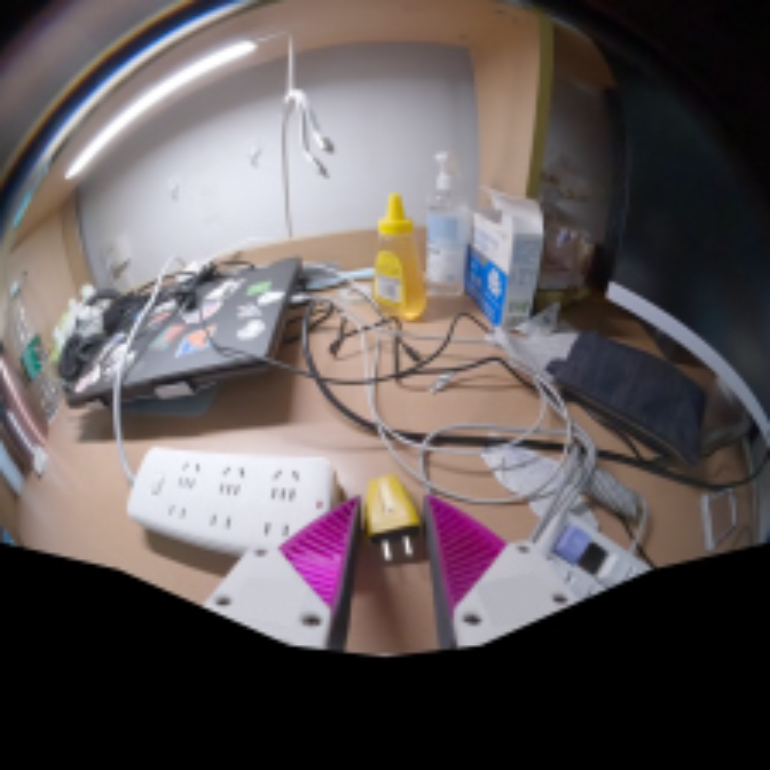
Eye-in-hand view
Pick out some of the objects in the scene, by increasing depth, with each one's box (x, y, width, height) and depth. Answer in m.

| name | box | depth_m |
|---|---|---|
| white electronic device | [206, 498, 155, 152] | 0.073 |
| white electronic device | [550, 516, 100, 82] | 0.117 |
| yellow power plug adapter | [364, 474, 59, 86] | 0.158 |
| white power strip | [127, 447, 210, 106] | 0.167 |
| black cable | [581, 402, 65, 59] | 0.212 |
| blue and white box | [464, 189, 79, 138] | 0.269 |
| black laptop with stickers | [69, 258, 233, 148] | 0.276 |
| clear pump bottle | [426, 151, 45, 145] | 0.328 |
| yellow plastic bottle | [375, 192, 51, 128] | 0.330 |

